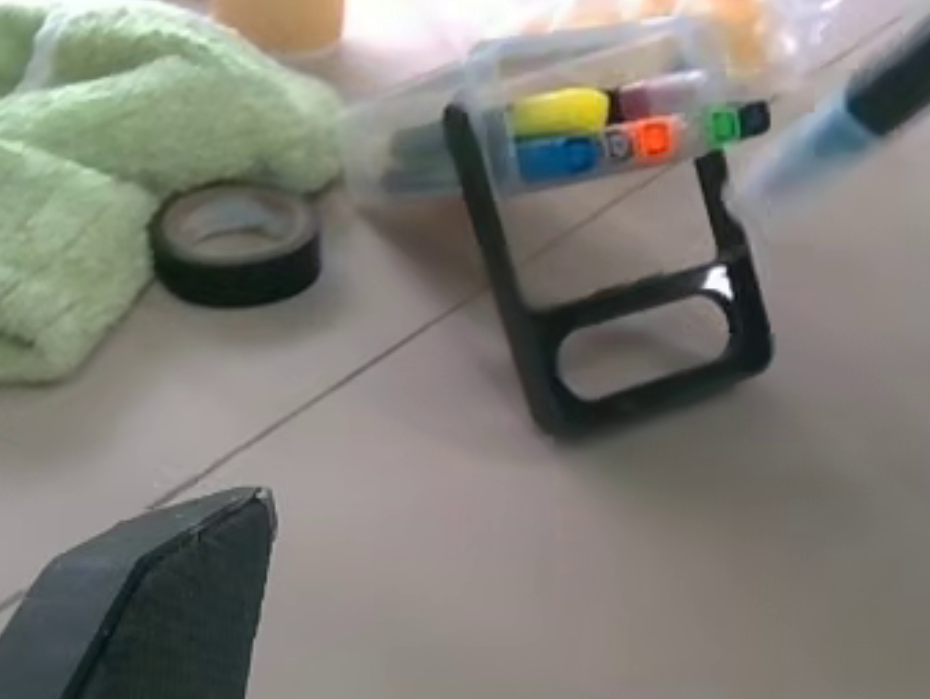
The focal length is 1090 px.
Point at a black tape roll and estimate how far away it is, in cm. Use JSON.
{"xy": [235, 243], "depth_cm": 33.1}
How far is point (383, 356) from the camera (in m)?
0.318
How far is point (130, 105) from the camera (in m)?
0.321
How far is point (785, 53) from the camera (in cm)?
43.3
